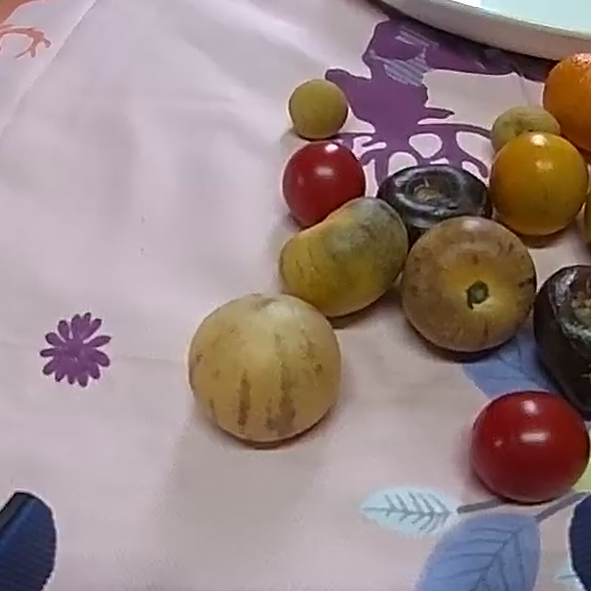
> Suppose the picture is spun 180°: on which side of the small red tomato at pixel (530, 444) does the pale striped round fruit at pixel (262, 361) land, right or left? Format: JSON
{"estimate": "right"}
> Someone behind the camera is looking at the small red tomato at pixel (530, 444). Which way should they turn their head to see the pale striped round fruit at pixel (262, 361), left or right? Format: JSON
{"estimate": "left"}
